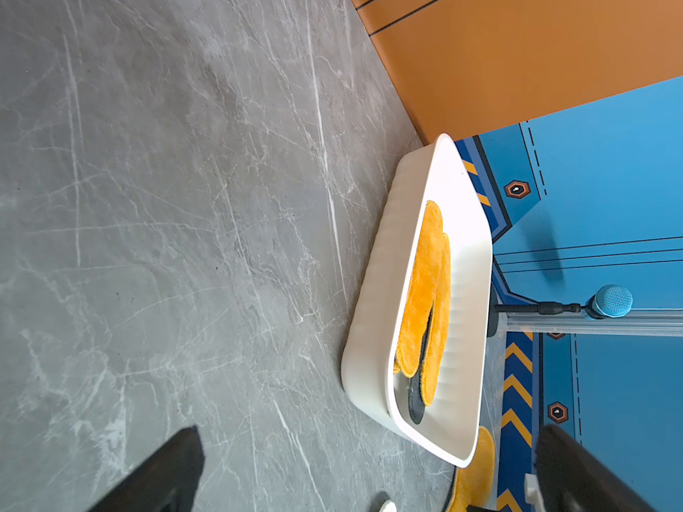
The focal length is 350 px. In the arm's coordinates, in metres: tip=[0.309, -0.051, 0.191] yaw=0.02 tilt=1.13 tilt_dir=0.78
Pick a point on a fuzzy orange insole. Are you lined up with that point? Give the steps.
Fuzzy orange insole: at (426, 270)
Where the gripper would land if lowered straight down: (102, 386)
Gap right in the picture ≈ 0.303 m
Gap up in the picture ≈ 0.092 m
Picture right, in the arm's axes = (cos(yaw), sin(yaw)) = (cos(0.02), sin(0.02)) = (1.000, 0.020)
Picture up, in the arm's axes = (-sin(yaw), cos(yaw)) = (-0.020, 1.000)
Move = gap right × picture right + gap up × picture up = 0.303 × (1.000, 0.020) + 0.092 × (-0.020, 1.000) = (0.301, 0.098) m
Target = tip + move = (0.309, -0.051) + (0.301, 0.098) = (0.610, 0.047) m
Length of the move = √(0.301² + 0.098²) = 0.317 m
Lined up (within 0.02 m)? 0.317 ≥ 0.02, so no
